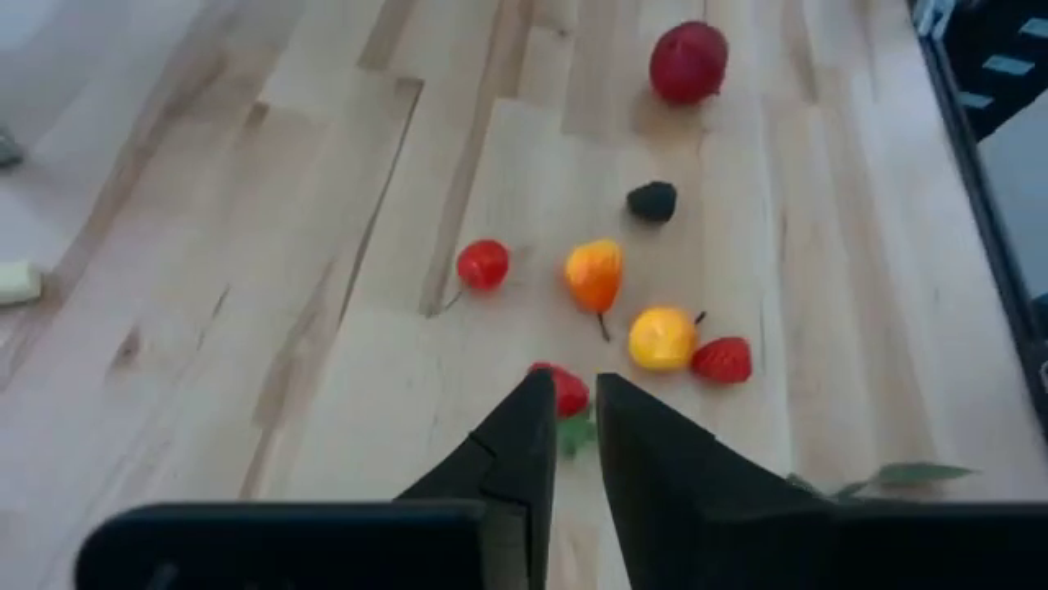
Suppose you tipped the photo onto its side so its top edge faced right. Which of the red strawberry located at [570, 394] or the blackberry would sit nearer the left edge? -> The red strawberry
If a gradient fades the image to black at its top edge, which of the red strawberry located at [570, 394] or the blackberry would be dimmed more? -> The blackberry
